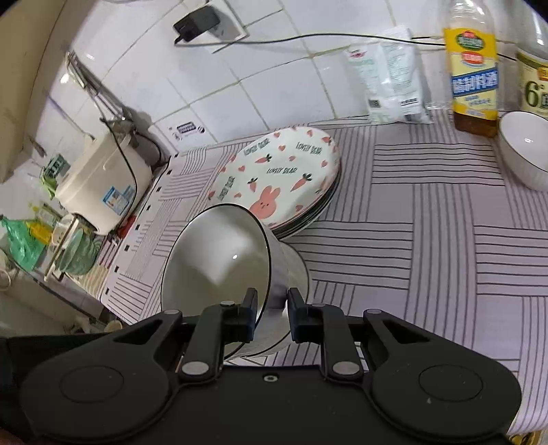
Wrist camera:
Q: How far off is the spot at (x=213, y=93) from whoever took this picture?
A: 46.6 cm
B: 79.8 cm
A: A
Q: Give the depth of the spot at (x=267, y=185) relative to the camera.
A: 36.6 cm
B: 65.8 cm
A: A
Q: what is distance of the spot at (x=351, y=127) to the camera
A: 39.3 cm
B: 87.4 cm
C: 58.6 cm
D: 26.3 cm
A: A
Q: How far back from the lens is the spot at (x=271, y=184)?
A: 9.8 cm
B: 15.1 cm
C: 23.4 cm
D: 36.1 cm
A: D
